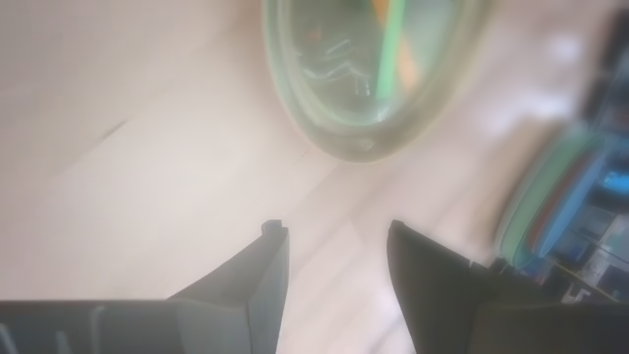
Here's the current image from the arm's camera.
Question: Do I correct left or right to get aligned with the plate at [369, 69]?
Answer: Right

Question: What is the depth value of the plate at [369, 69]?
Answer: 157 millimetres

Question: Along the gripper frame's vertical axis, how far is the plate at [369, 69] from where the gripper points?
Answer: Up by 51 millimetres

